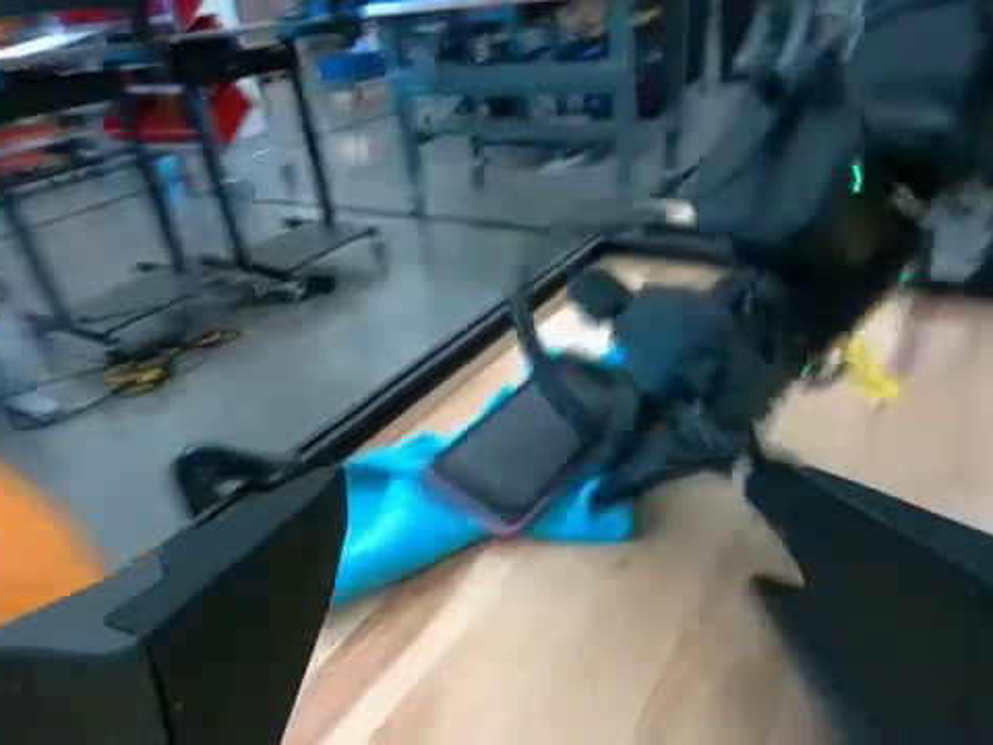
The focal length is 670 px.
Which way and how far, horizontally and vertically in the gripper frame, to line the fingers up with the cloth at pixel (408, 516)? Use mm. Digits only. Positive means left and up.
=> +64, -140
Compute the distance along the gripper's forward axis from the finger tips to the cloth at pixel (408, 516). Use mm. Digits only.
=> 223
